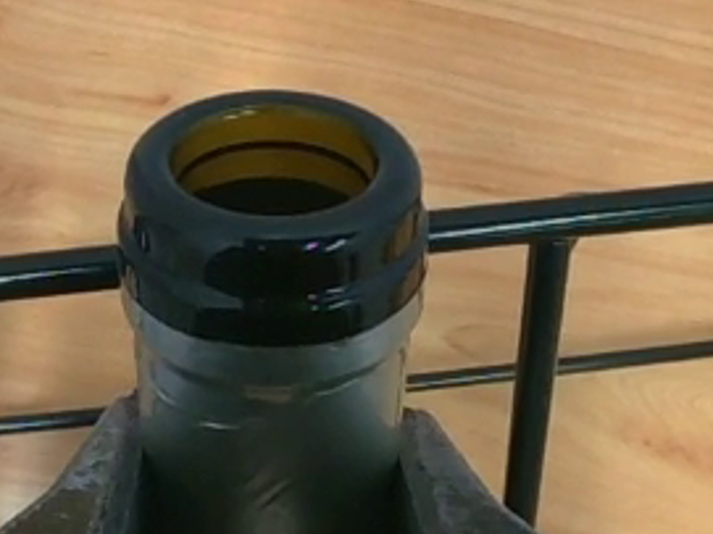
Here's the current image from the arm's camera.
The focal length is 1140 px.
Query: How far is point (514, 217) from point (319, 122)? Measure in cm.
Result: 3.4
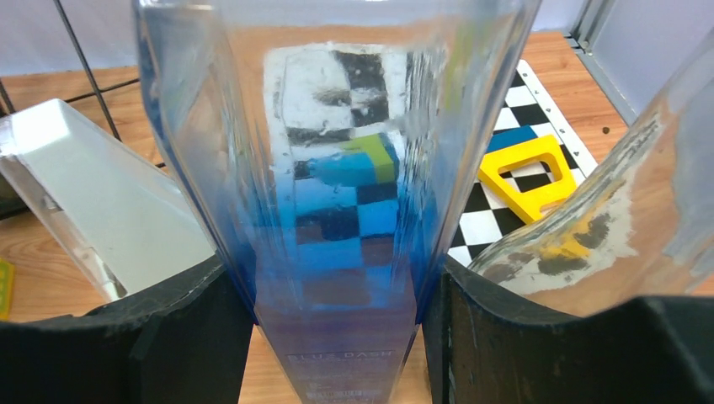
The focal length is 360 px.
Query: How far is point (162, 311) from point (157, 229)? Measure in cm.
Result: 19.8
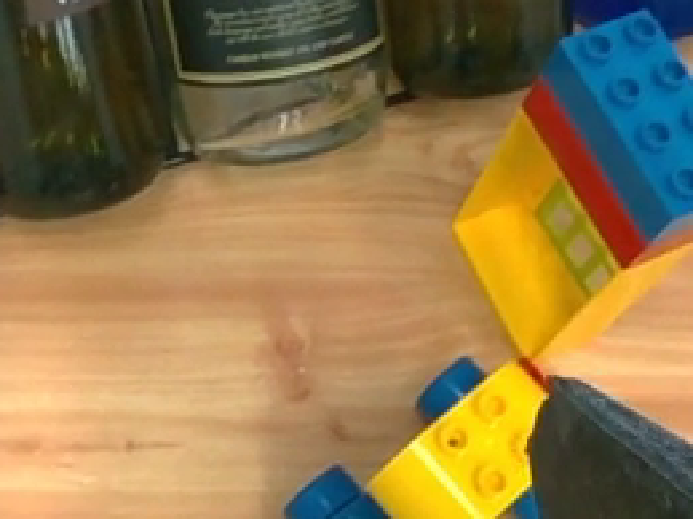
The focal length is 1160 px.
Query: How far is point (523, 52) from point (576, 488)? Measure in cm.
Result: 33.7
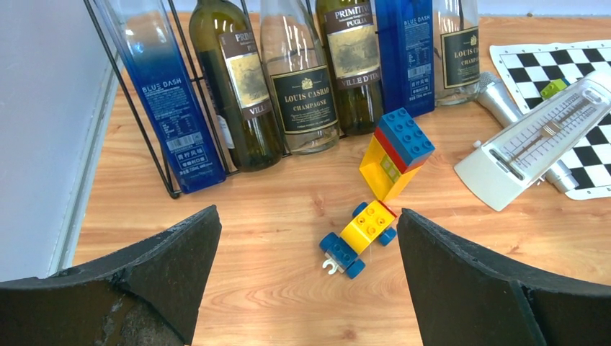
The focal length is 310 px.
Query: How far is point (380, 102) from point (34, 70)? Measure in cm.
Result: 48.3
